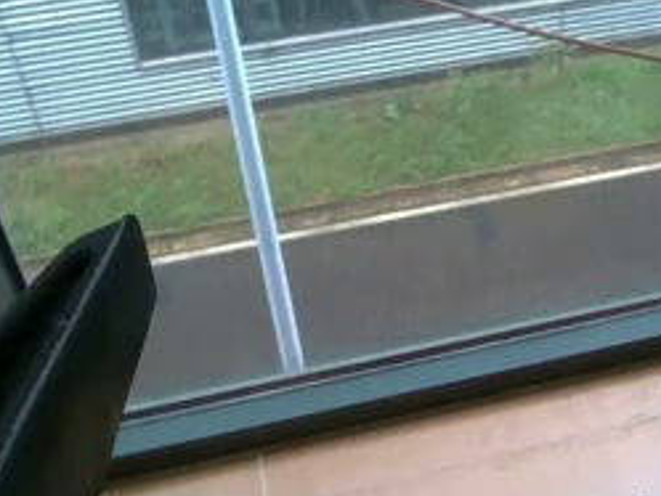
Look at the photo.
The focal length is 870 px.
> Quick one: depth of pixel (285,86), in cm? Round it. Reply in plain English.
Pixel (285,86) sits 125 centimeters from the camera.
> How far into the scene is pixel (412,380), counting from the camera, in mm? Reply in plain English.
Relative to the camera, pixel (412,380) sits at a depth of 1504 millimeters.
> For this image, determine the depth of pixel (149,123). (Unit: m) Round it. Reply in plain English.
Measured from the camera, pixel (149,123) is 1.25 meters away.
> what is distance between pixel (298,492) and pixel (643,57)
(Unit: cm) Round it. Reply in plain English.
distance from pixel (298,492) to pixel (643,57) is roughly 87 centimeters
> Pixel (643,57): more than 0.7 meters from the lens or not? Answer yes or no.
Yes
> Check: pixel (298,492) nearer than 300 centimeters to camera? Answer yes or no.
Yes
